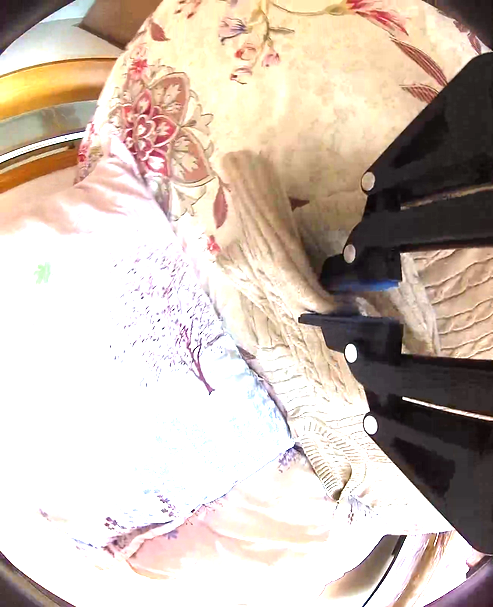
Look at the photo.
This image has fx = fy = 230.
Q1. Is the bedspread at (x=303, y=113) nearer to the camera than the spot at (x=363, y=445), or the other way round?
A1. The bedspread at (x=303, y=113)

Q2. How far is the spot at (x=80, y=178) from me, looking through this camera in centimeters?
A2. About 25.2cm

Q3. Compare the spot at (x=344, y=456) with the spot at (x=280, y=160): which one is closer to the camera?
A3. The spot at (x=280, y=160)

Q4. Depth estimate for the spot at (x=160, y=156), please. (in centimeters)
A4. About 18.2cm

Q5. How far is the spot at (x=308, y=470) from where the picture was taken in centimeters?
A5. About 26.8cm

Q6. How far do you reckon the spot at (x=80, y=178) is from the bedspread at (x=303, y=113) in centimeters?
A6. About 33.2cm

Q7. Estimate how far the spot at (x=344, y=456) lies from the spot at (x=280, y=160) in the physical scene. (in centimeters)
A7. About 33.7cm

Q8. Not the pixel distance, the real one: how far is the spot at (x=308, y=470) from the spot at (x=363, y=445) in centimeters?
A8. About 10.4cm

